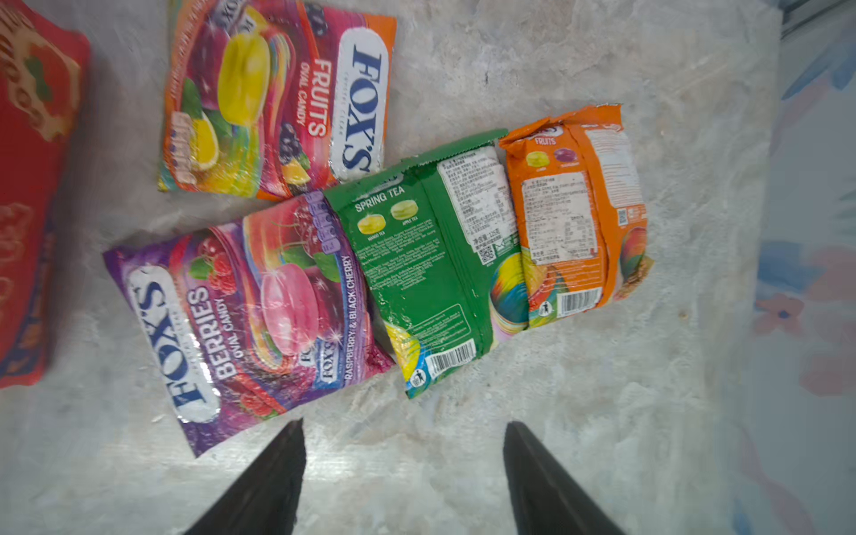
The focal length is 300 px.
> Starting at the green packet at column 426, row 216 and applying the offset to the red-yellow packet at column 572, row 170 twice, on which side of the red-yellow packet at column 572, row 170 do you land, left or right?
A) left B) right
B
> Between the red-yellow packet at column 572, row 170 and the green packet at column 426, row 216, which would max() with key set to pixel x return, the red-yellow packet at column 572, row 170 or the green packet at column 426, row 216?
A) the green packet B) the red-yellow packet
B
